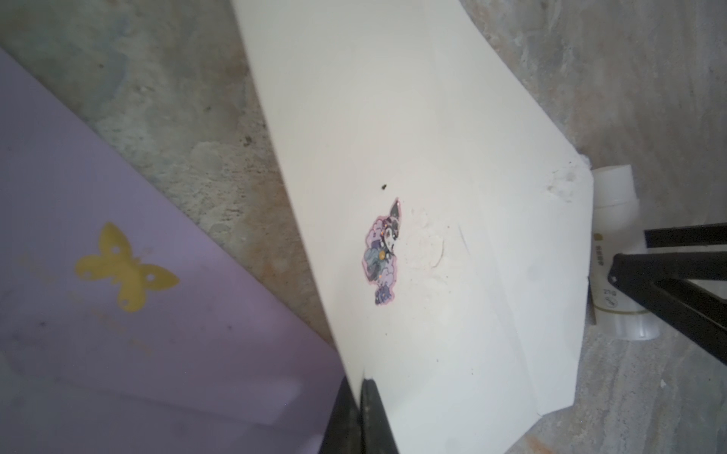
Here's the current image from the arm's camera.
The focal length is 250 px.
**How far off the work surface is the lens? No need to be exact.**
Roughly 0.10 m.

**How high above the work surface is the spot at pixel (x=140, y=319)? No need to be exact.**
Roughly 0.00 m.

